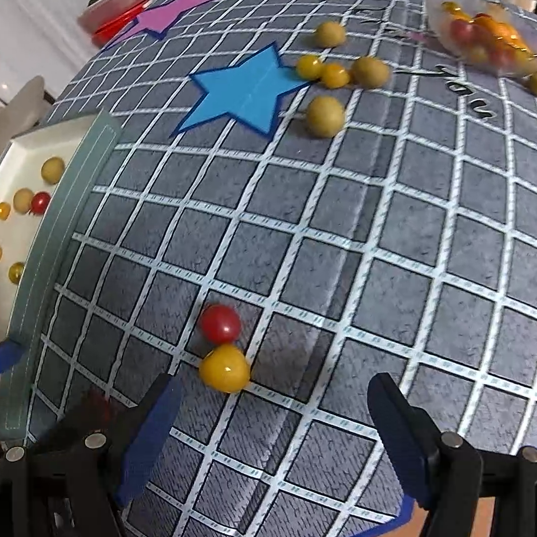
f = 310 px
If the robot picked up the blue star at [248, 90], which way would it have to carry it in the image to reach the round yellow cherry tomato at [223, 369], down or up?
down
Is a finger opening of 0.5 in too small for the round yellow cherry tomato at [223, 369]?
Yes
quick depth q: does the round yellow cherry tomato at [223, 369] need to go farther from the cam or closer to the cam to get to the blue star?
farther
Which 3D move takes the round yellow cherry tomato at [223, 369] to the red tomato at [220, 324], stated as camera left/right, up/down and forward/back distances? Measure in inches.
left by 0.1, up by 0.8, forward by 0.4
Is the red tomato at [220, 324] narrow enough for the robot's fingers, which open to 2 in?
Yes
